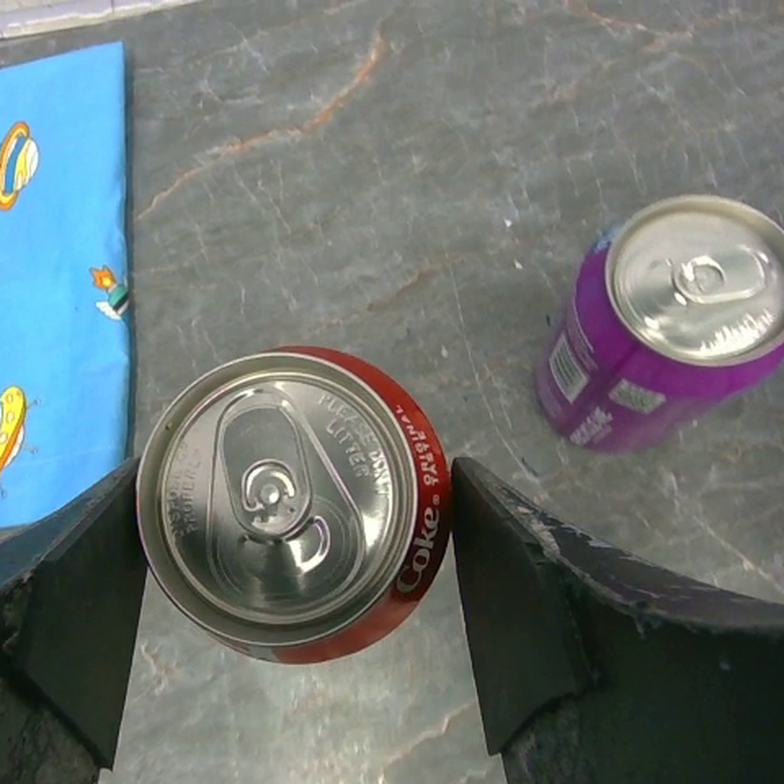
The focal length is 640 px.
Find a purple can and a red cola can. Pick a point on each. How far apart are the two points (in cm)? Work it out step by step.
Purple can: at (685, 311), depth ≈ 18.4 cm
Red cola can: at (296, 481), depth ≈ 11.9 cm
Difference in the image plane ≈ 11.8 cm
Depth difference = 18.4 − 11.9 = 6.5 cm
Distance = √(difference in the image plane² + depth difference²) = √(11.8² + 6.5²) = 13.5 cm
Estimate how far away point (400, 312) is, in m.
0.320
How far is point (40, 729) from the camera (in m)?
0.085
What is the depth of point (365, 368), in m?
0.127
